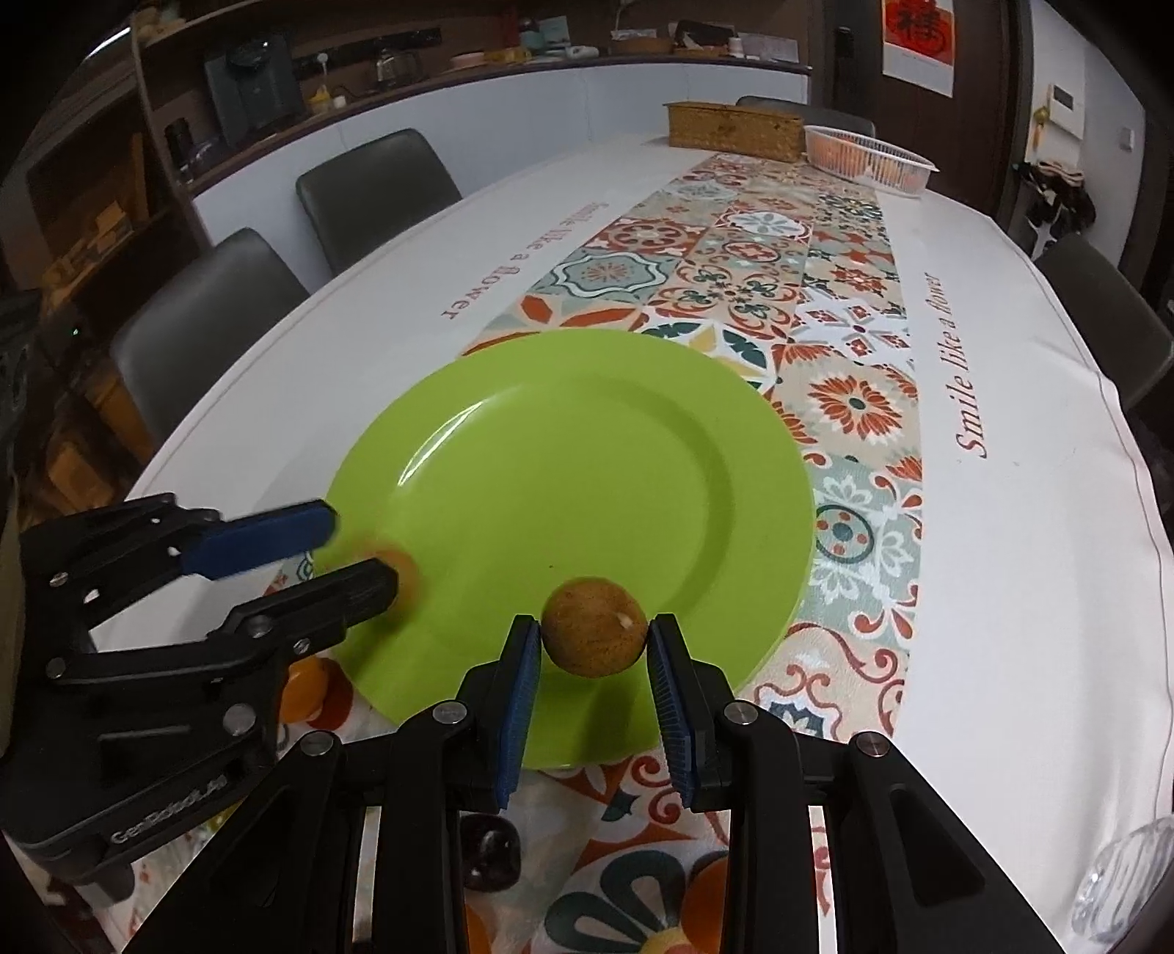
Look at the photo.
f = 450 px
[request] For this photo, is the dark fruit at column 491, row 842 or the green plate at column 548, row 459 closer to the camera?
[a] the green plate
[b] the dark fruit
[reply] b
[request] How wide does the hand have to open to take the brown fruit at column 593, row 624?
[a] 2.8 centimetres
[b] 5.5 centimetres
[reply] a
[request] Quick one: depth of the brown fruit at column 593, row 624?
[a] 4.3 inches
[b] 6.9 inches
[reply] a
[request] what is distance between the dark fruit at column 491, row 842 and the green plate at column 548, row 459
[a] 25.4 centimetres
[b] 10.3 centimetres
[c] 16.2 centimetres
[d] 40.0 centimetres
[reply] c
